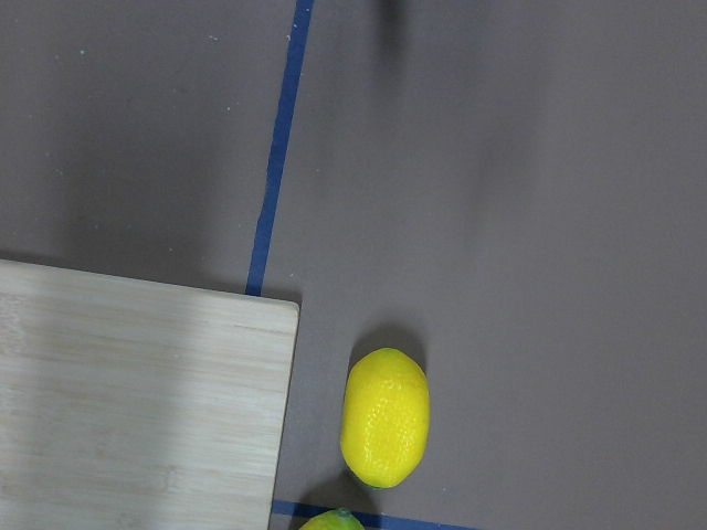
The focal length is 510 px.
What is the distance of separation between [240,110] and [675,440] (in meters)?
0.366

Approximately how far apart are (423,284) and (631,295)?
140 mm

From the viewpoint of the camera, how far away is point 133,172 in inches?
12.29

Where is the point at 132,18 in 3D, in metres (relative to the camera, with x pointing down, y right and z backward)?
(-0.145, -0.132, -0.301)

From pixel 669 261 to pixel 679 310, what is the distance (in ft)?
0.115

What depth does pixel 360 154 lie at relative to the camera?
31.8 cm

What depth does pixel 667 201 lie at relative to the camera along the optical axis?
334 mm

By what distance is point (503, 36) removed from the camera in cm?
31.5

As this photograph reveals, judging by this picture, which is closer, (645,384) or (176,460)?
(176,460)

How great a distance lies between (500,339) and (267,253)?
163 mm

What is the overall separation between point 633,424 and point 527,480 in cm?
8.3

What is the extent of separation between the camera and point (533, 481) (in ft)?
1.151

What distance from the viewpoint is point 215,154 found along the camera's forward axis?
313 mm

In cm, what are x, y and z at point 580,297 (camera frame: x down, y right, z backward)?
(2.3, 14.9, -33.8)

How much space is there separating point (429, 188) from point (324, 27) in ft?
0.382

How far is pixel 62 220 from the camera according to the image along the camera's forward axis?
1.027ft

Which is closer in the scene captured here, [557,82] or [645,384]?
[557,82]

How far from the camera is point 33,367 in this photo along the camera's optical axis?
30.8cm

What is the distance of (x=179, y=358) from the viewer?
1.029ft

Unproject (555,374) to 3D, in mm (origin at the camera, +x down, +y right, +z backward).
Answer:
(75, 134, -343)

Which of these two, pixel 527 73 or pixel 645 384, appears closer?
pixel 527 73
